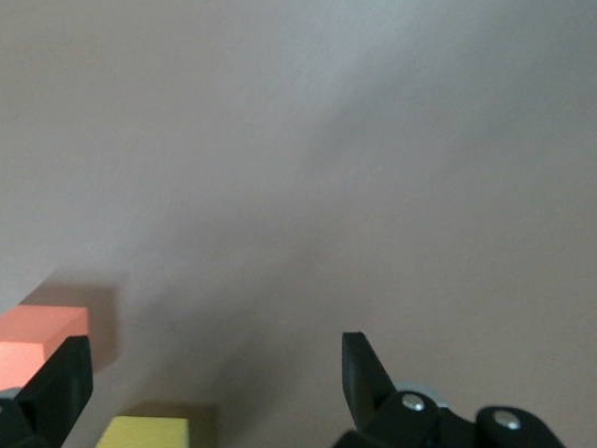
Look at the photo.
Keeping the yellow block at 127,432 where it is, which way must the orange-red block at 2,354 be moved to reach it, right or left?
right
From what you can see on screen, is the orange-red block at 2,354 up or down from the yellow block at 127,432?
up
